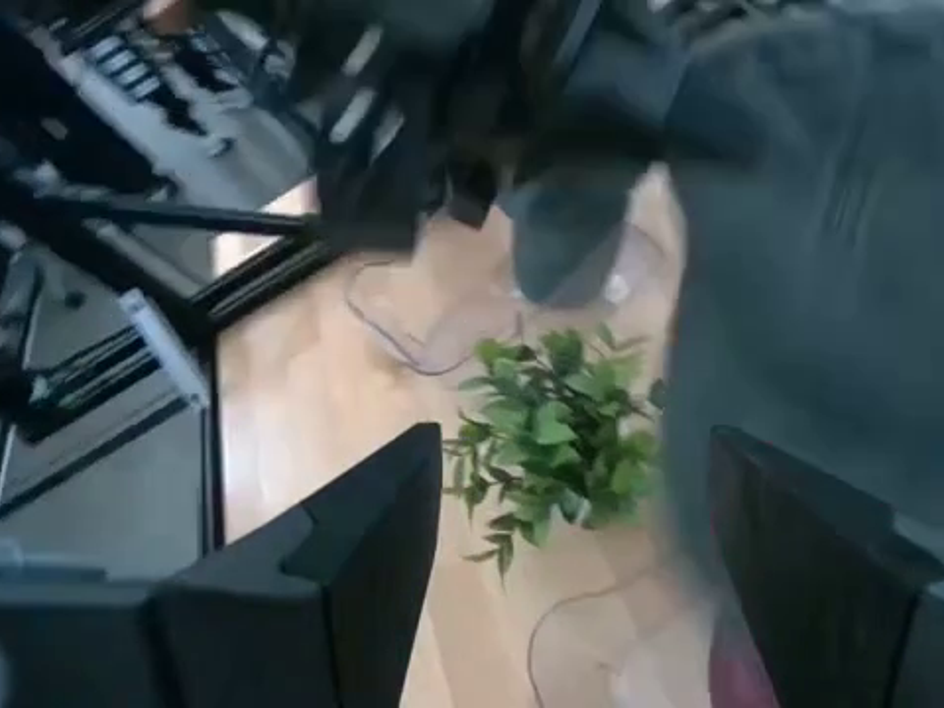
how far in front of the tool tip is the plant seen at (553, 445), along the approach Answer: Approx. 22.8 centimeters.
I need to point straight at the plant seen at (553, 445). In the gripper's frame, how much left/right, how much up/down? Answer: Right: 0.8 centimeters; down: 12.1 centimeters.
